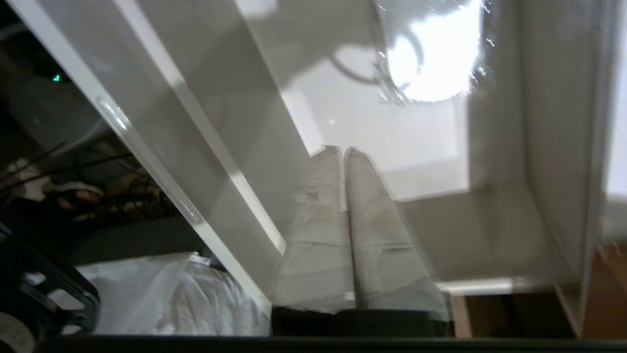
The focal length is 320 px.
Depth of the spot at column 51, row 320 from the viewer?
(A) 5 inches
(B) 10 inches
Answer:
B
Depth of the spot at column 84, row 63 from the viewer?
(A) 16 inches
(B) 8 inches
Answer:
B
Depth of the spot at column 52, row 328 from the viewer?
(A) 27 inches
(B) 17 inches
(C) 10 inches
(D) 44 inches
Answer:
C
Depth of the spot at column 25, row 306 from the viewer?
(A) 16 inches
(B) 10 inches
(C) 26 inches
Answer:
B
